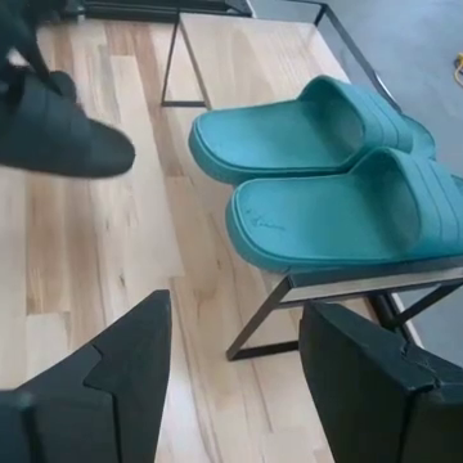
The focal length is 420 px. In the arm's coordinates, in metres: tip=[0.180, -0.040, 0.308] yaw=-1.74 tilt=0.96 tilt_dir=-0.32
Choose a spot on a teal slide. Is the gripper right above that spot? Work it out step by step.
Teal slide: pixel (387, 212)
Where the gripper would land: (129, 447)
Offset right in the picture ~ 0.192 m
Offset up in the picture ~ 0.170 m
Picture right, in the arm's axes = (cos(yaw), sin(yaw)) = (cos(-1.74), sin(-1.74)) = (-0.168, -0.986)
Picture up, in the arm's axes = (-sin(yaw), cos(yaw)) = (0.986, -0.168)
Move = offset right * picture right + offset up * picture up = 0.192 * (-0.168, -0.986) + 0.170 * (0.986, -0.168) = (0.135, -0.218) m
New position = tip + move = (0.180, -0.040) + (0.135, -0.218) = (0.315, -0.258) m
Length of the move = sqrt(0.135**2 + (-0.218)**2) = 0.256 m
Lined up (within 0.02 m)? 0.256 >= 0.02, so no
